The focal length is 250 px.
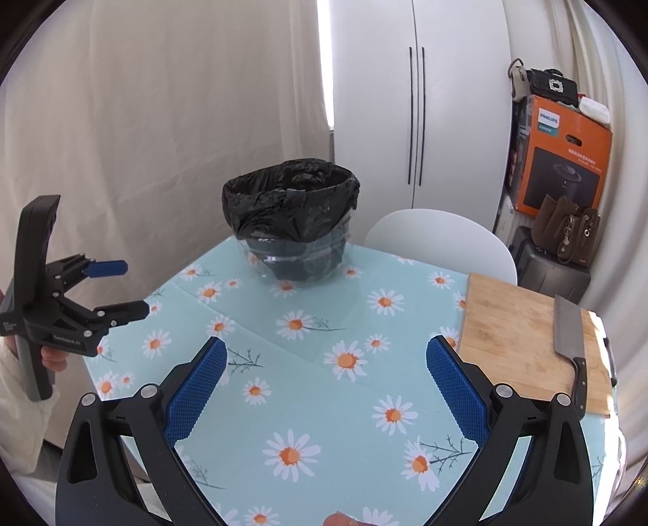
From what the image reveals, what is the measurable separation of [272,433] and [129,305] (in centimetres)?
21.3

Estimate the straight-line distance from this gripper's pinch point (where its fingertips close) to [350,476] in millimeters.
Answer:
205

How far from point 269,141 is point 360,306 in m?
0.841

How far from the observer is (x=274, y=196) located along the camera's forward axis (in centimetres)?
32.6

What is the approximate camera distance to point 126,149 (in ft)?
1.498

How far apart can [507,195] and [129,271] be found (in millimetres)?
1611

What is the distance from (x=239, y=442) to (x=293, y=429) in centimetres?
7.0

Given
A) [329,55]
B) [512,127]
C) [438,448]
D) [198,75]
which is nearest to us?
[438,448]

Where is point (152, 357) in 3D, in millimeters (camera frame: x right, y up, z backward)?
(-291, -150, -332)

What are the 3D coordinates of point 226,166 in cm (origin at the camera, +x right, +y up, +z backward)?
(-34.5, 36.6, -79.1)

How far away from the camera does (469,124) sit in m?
0.919

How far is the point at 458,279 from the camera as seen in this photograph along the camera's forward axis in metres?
0.452

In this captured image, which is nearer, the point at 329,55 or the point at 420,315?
the point at 420,315

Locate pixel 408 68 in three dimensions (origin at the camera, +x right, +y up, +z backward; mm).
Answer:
(432, 1013, -896)

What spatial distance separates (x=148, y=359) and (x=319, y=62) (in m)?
1.474

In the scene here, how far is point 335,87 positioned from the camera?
3.766ft

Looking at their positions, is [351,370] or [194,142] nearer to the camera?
[351,370]

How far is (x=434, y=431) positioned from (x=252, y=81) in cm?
111.6

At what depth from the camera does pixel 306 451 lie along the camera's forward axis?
0.228 meters

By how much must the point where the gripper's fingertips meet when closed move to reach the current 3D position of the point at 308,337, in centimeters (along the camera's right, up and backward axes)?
(-2.3, -6.8, -23.9)

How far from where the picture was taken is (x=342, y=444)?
23.5cm

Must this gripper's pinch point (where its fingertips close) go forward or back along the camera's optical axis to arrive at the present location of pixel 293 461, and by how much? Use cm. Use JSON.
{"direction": "forward", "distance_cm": 8.9}

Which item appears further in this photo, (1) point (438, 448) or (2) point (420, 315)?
(2) point (420, 315)

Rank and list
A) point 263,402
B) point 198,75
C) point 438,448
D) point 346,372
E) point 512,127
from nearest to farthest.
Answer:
1. point 438,448
2. point 263,402
3. point 346,372
4. point 198,75
5. point 512,127

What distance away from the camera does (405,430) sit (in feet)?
0.786

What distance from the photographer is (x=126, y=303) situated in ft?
0.531

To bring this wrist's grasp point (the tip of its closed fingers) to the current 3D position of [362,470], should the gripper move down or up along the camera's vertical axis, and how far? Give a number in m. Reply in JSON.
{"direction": "down", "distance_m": 0.185}
